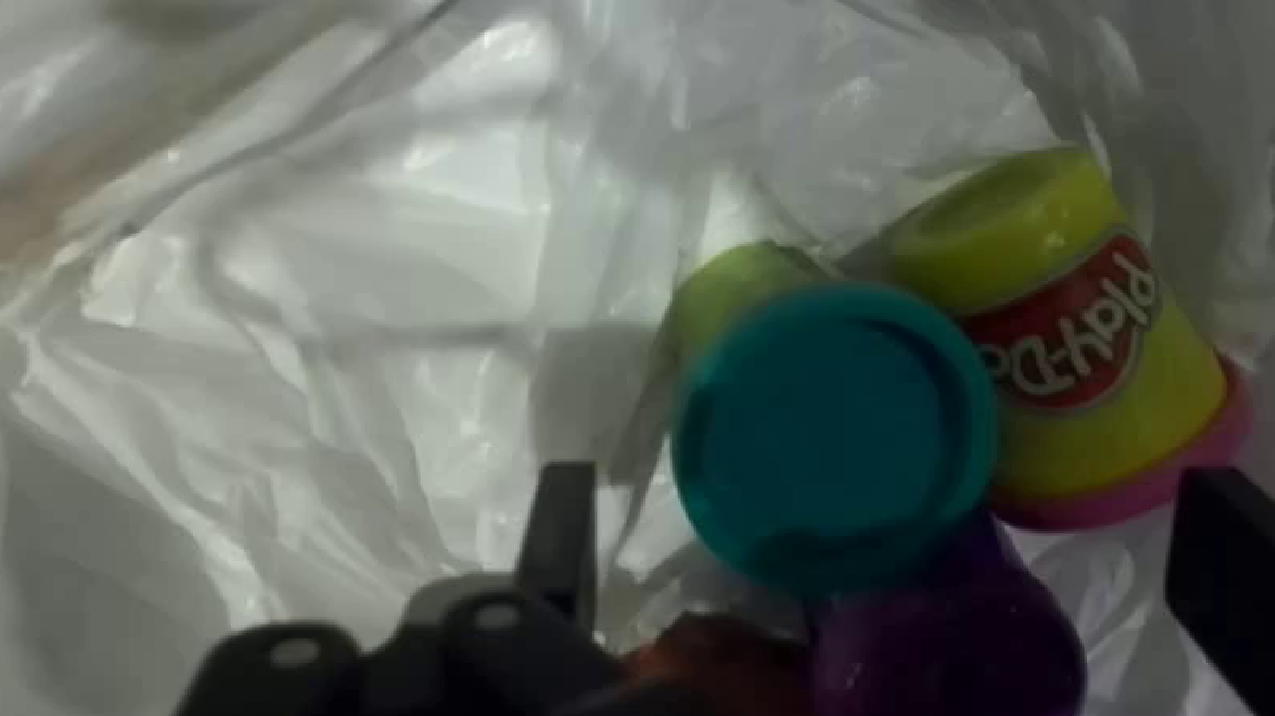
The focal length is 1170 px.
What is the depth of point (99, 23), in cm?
11.9
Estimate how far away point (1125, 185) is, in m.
0.208
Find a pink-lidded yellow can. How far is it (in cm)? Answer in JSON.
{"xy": [1017, 251], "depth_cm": 19.1}
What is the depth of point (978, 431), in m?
0.175
